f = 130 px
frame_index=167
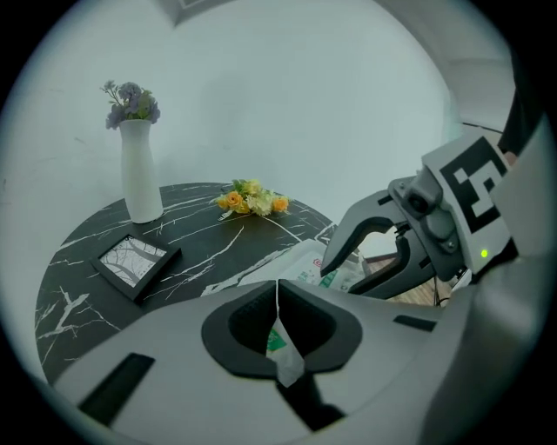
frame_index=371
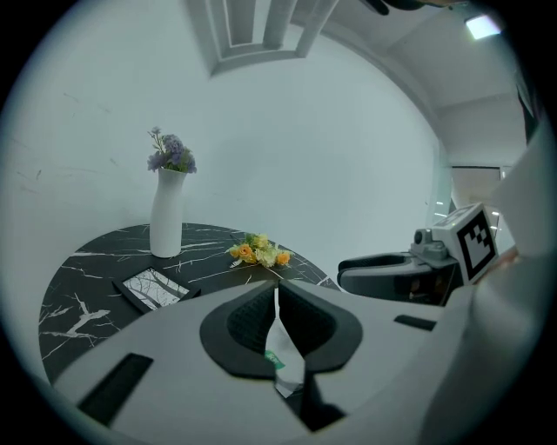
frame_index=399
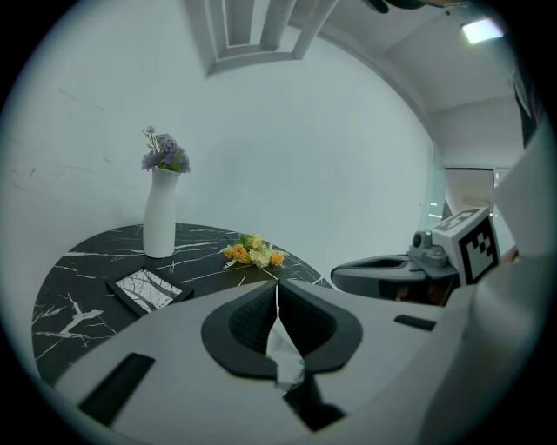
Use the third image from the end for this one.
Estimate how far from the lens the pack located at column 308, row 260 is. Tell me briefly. 0.175 meters or so.
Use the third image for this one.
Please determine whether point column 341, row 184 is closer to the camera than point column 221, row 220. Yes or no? no
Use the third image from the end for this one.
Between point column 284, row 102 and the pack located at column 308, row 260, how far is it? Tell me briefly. My estimate is 0.680 meters.
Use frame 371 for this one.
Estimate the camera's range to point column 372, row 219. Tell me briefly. Roughly 0.871 meters.
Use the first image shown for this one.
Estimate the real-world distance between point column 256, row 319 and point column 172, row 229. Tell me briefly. They're about 0.290 meters apart.
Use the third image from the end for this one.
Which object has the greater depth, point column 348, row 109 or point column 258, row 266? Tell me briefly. point column 348, row 109
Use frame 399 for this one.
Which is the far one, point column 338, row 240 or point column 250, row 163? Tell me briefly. Point column 338, row 240 is further away.
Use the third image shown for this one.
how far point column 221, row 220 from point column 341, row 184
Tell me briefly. About 0.775 meters, straight-line.
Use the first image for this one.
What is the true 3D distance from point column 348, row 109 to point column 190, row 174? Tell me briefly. About 0.906 meters apart.
